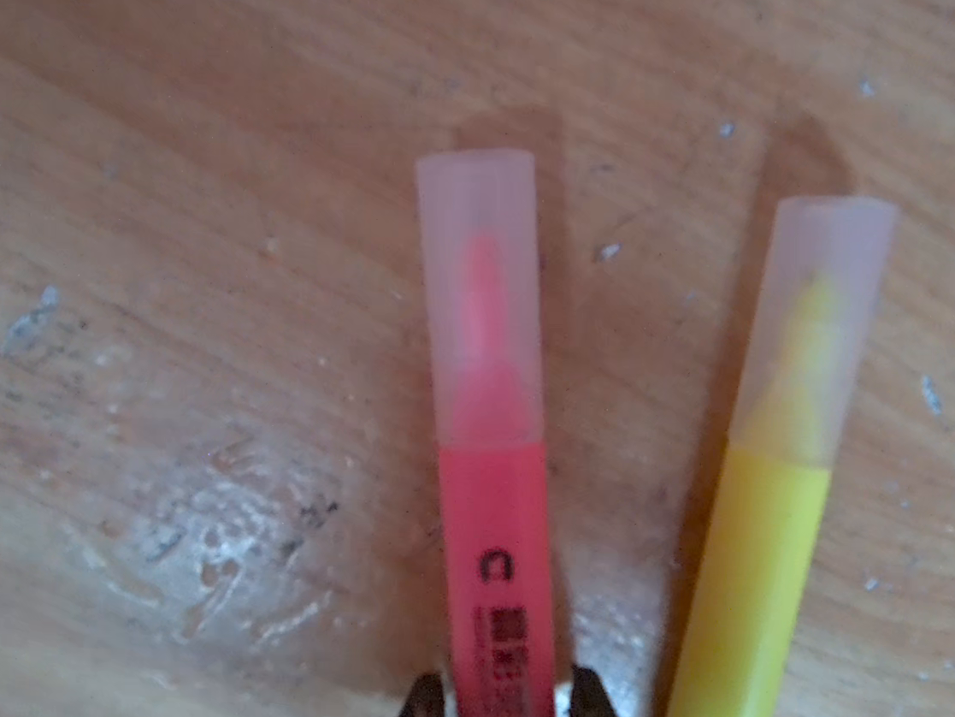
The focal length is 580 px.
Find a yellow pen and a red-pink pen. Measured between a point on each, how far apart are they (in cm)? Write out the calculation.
Yellow pen: pixel (831, 242), depth ≈ 8.6 cm
Red-pink pen: pixel (511, 517), depth ≈ 8.0 cm
Gap in the image plane ≈ 6.0 cm
Depth gap = 8.6 - 8.0 = 0.6 cm
Straight-line distance = sqrt(gap in the image plane^2 + depth gap^2) = sqrt(6.0^2 + 0.6^2) = 6.0 cm
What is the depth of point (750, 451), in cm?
8.9
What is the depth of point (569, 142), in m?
0.087
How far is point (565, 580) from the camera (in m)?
0.099
